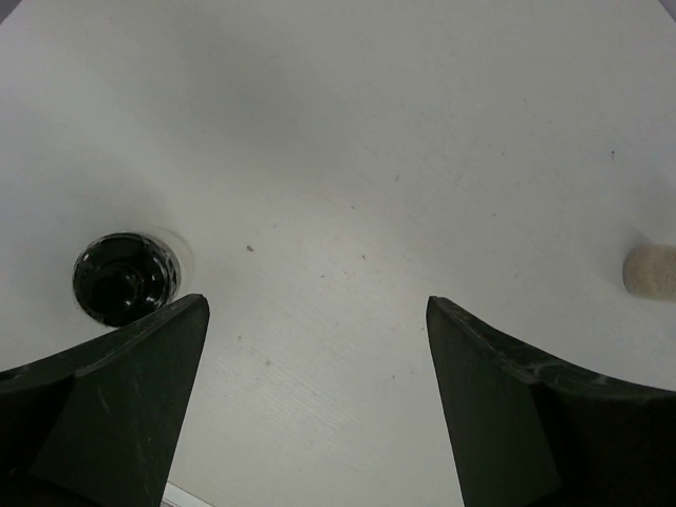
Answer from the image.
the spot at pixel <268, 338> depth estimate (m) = 0.38
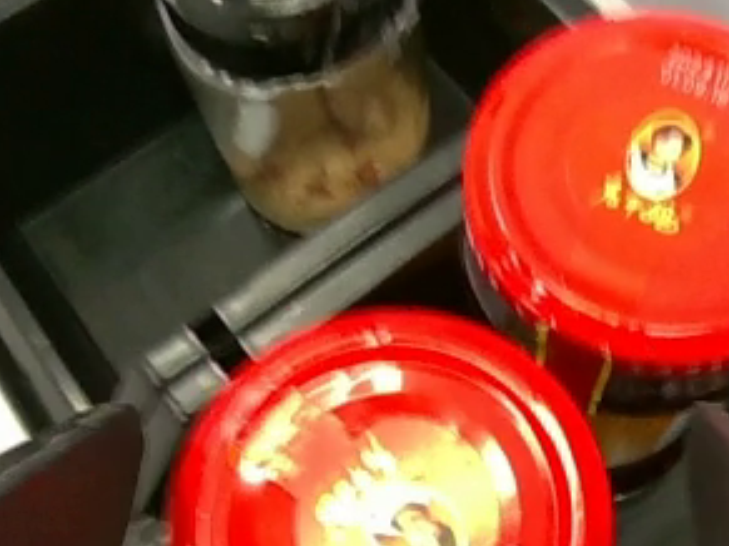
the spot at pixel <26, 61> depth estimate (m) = 0.28
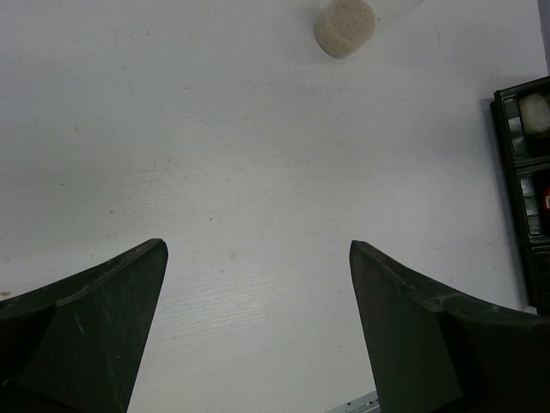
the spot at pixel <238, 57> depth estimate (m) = 0.37
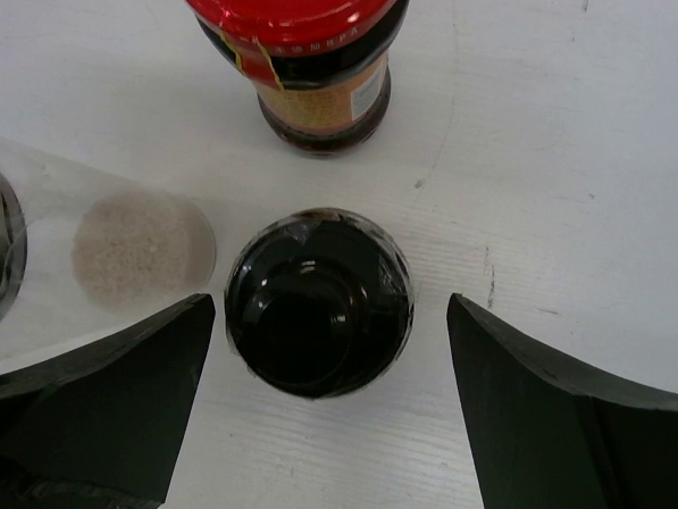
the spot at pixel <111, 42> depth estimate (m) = 0.24
